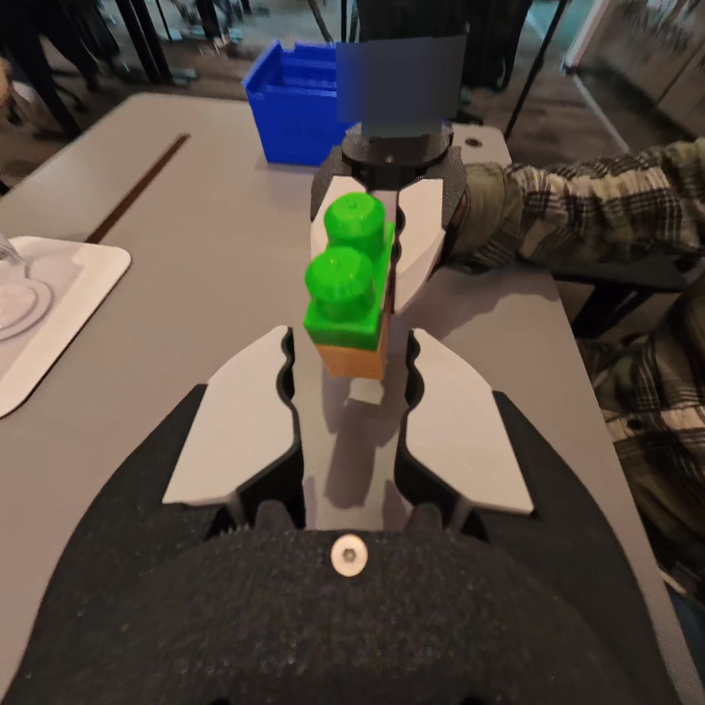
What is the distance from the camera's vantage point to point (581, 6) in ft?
10.643

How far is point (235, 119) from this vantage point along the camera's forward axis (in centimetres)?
57.2

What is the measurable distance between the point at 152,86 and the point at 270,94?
10.327ft

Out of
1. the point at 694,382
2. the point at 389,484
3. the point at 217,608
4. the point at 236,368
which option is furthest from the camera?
the point at 694,382

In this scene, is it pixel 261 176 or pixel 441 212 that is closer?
pixel 441 212

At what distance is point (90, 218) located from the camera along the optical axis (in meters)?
0.400

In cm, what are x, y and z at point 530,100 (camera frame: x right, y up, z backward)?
(157.8, 224.1, -262.9)

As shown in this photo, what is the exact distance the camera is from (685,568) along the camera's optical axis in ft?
1.046

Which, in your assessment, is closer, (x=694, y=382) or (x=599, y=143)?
(x=694, y=382)

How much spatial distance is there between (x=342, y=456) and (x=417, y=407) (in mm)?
183

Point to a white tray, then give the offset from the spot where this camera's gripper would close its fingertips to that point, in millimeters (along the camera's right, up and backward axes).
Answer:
(57, 297), offset (-320, 50, -178)

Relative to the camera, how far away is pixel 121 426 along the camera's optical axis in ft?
0.838

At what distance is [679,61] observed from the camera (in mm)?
2161

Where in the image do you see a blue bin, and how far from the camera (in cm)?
(290, 110), 42.2 cm

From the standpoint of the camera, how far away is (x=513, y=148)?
6.978 ft

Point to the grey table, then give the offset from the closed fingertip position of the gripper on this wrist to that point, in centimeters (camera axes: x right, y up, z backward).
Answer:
(191, 343), offset (-16.5, -0.1, -15.9)

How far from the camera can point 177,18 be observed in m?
3.303

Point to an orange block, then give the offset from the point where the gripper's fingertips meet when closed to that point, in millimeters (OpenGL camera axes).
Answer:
(353,360), offset (1, -14, -4)

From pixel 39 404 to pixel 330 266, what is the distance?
1.046 feet

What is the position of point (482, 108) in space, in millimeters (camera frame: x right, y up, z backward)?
(1072, 2012, -2443)

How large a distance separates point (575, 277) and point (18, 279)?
71.7 cm
